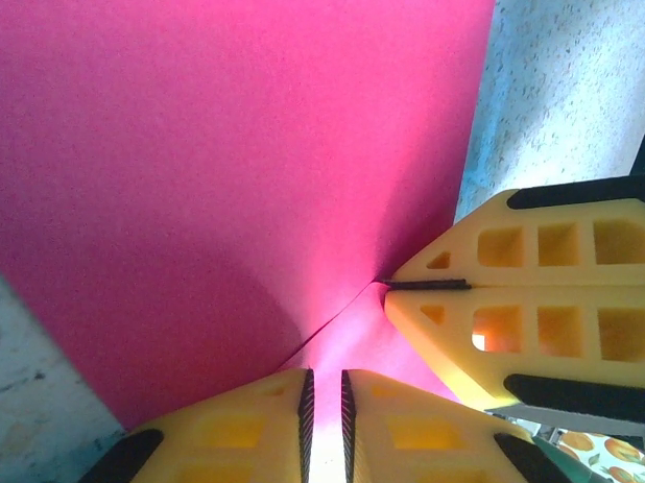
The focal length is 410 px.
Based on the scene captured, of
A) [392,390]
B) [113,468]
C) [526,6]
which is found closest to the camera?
[113,468]

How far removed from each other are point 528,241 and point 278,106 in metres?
0.067

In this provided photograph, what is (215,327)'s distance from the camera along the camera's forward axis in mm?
70

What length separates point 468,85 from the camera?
0.351ft

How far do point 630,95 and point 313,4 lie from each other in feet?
1.137

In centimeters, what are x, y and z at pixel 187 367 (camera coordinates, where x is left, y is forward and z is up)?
(2.3, 6.8, -2.1)

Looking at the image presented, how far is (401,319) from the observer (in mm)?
104

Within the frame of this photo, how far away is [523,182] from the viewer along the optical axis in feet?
0.576

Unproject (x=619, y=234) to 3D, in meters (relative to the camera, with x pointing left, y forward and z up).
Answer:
(-0.066, 0.090, 0.002)

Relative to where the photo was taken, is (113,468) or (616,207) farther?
(616,207)

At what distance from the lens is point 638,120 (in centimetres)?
38.2

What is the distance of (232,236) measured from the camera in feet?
0.215

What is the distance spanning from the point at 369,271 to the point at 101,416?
0.064 meters

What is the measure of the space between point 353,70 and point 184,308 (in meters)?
0.051

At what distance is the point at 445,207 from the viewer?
0.121 metres

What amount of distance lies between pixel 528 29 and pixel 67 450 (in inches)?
6.07

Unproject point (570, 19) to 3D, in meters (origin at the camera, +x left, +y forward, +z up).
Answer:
(-0.092, 0.149, 0.083)

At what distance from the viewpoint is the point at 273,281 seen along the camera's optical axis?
0.251 ft

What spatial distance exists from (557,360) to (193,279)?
7.2 cm

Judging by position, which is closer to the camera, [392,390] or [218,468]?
[218,468]

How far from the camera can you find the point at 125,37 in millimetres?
45

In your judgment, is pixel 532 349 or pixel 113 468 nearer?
pixel 113 468

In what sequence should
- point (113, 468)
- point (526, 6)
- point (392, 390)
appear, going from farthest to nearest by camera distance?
point (526, 6), point (392, 390), point (113, 468)
